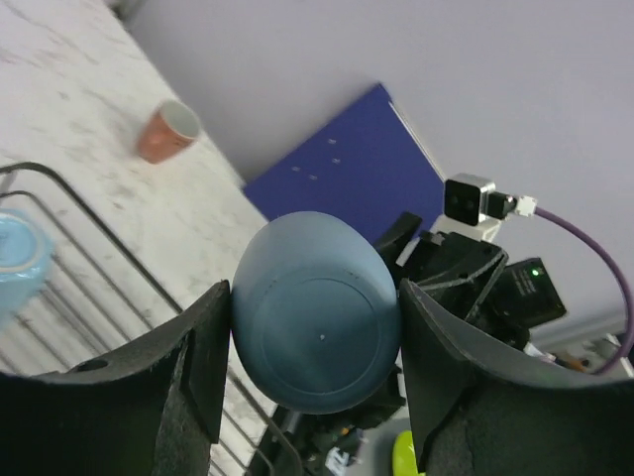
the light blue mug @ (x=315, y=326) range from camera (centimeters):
12
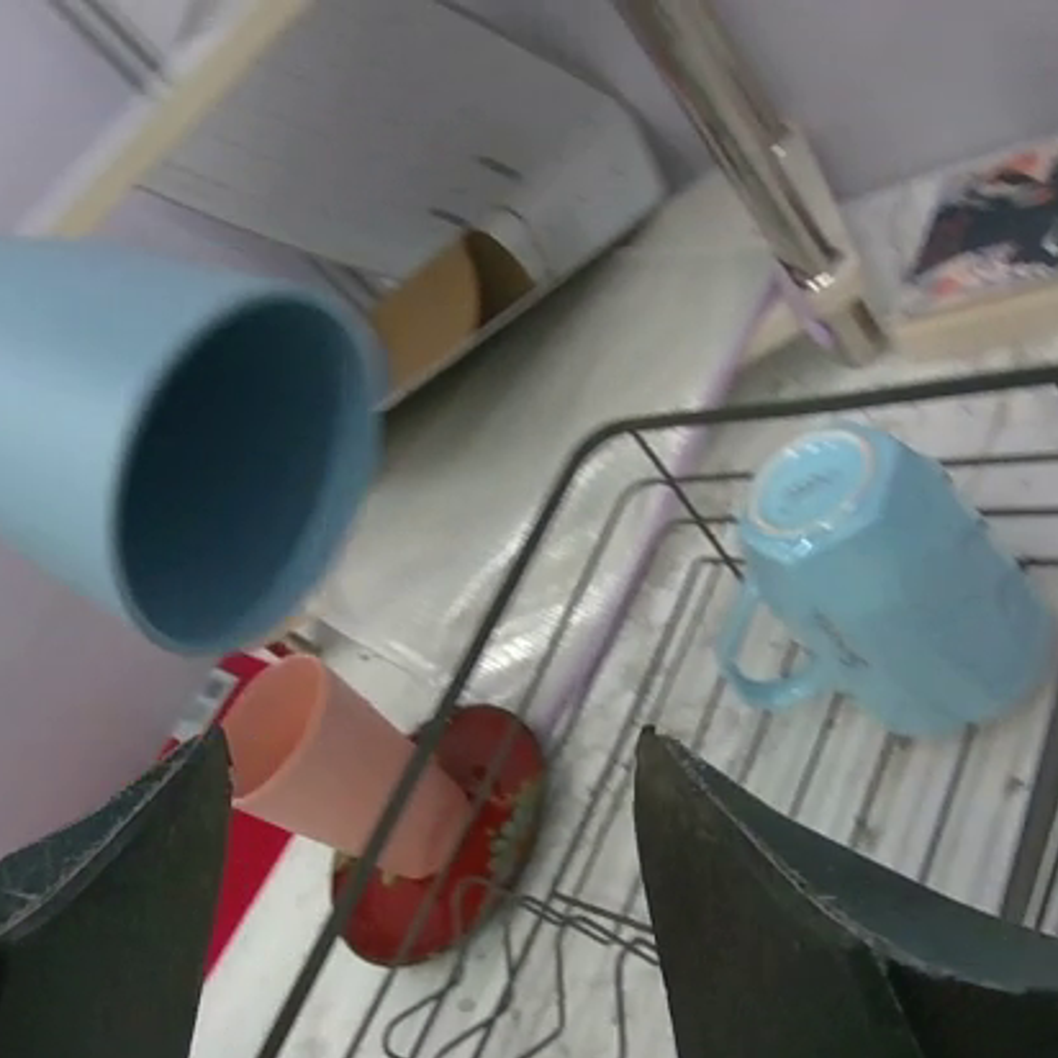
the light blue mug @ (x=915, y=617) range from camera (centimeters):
34
